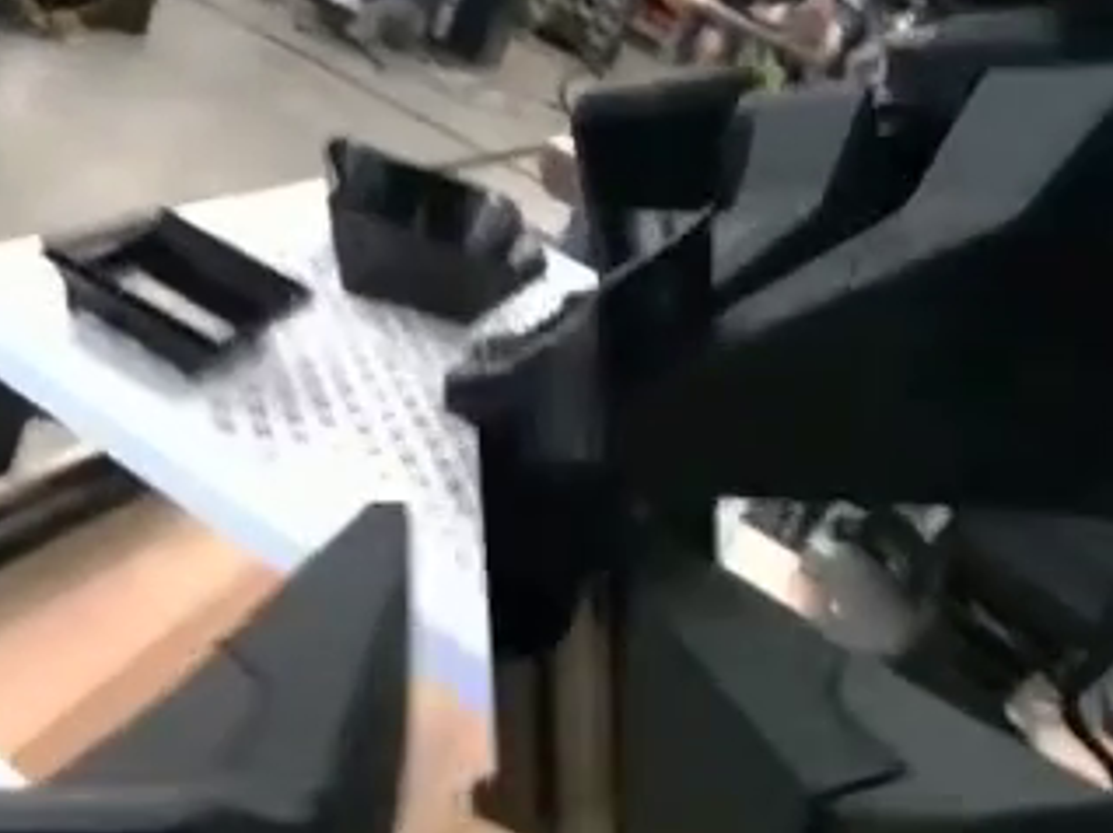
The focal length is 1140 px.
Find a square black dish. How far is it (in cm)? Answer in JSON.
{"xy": [159, 274], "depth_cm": 34.0}
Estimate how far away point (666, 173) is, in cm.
22.6
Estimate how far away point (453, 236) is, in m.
0.446
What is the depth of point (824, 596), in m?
0.660
